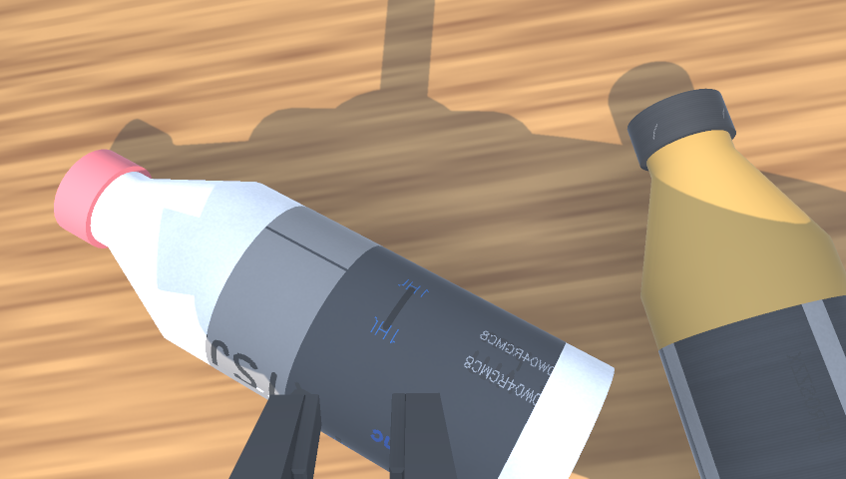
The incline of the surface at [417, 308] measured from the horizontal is 29 deg.
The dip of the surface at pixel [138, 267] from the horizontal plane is 44 deg.
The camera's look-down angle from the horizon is 73 deg.
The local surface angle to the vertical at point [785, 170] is 90 deg.
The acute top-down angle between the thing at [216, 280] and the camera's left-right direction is 29 deg.
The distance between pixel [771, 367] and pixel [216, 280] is 15 centimetres.
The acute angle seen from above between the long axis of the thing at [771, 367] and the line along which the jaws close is 77 deg.
